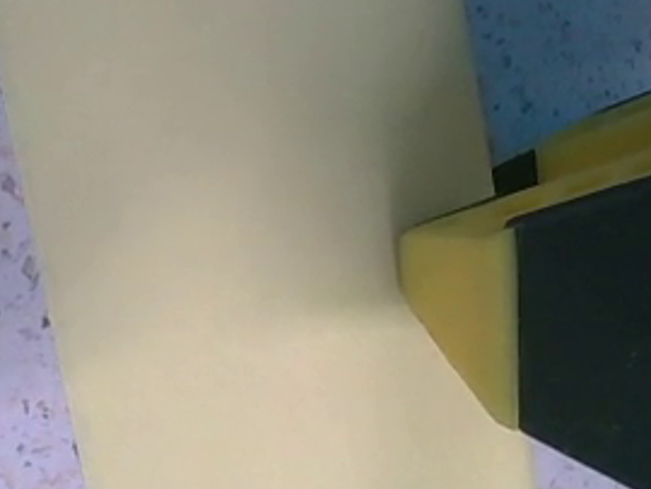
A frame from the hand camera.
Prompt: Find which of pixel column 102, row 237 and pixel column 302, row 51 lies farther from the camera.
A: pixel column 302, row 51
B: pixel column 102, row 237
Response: A

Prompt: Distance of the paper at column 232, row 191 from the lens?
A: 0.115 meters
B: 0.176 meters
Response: B

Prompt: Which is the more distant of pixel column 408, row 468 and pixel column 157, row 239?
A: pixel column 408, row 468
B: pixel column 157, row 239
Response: A

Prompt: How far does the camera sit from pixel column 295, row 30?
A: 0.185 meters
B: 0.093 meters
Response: A

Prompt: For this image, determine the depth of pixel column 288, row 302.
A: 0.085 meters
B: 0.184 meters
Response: B

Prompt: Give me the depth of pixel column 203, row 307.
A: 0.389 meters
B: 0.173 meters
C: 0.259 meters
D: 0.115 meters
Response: B

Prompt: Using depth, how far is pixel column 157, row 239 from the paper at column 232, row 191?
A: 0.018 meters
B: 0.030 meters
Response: A

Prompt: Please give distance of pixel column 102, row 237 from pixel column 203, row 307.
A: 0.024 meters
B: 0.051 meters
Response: A

